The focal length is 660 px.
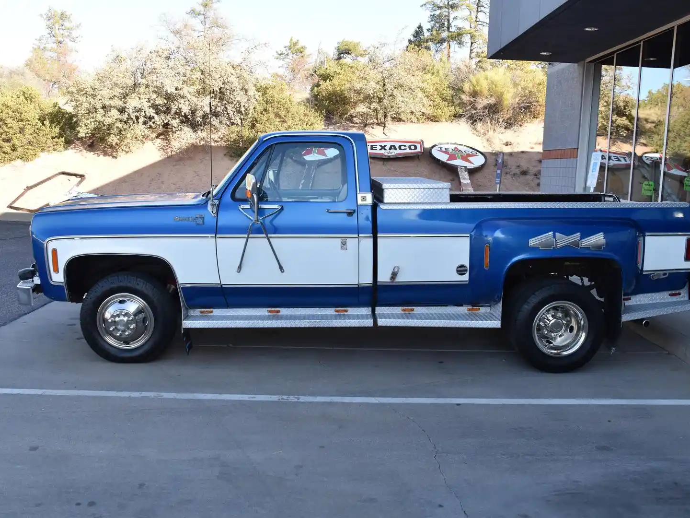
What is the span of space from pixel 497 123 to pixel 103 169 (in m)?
16.6

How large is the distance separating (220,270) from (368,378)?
166 centimetres

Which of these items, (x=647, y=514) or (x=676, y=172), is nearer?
(x=647, y=514)

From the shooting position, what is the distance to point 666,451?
449cm

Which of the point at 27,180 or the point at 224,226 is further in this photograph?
the point at 27,180

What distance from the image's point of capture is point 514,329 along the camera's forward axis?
597 cm

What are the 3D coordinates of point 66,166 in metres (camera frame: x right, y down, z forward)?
(-10.85, -3.60, 25.91)

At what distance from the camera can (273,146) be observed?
6072 millimetres

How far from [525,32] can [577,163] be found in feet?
14.0

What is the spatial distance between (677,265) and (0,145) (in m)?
25.7

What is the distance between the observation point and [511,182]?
25340 mm

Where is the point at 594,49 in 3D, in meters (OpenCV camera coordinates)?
(4.89, -4.11, 12.83)

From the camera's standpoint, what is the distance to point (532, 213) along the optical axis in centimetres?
587

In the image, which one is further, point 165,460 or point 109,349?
point 109,349

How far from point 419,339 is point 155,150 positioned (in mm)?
21809

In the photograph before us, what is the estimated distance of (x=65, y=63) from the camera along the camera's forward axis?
56.3 meters

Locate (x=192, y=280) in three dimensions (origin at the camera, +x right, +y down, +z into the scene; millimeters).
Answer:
(-1378, 193, 5975)

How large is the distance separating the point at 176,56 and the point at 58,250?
72.3 feet

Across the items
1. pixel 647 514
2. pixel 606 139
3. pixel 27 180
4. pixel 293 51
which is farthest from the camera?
pixel 293 51

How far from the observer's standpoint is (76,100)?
2565cm

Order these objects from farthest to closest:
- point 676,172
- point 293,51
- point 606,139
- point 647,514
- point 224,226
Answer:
point 293,51, point 606,139, point 676,172, point 224,226, point 647,514

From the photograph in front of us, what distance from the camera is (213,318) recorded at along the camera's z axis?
19.8 feet

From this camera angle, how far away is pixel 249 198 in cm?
582
